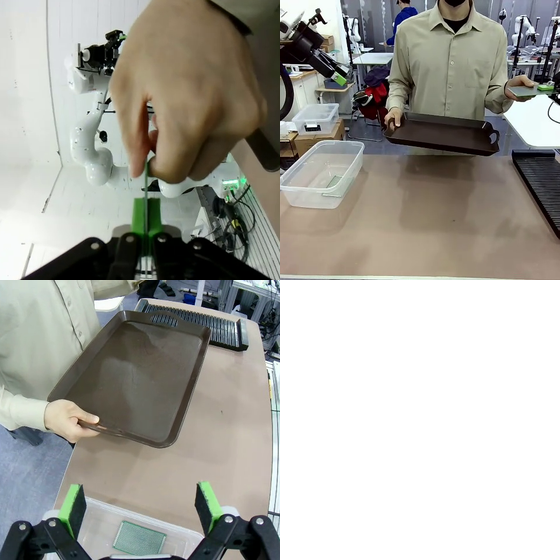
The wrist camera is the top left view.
> For pixel (73, 35) and pixel (73, 189), which is farther from the camera?
Options: pixel (73, 189) | pixel (73, 35)
pixel (73, 189)
> Distance of pixel (33, 174) from the lens?
Options: 21.4 feet | 10.1 feet
10.1 feet
> What is the distance between the camera and pixel (2, 46)?
Options: 5.4 feet | 7.9 feet
7.9 feet
> Which has the lower depth value, pixel (225, 240) or pixel (71, 26)?
Options: pixel (71, 26) | pixel (225, 240)
pixel (225, 240)
> Depth estimate for pixel (102, 22), please.
Options: 7.8 feet | 3.5 feet | 5.2 feet | 2.3 feet
7.8 feet
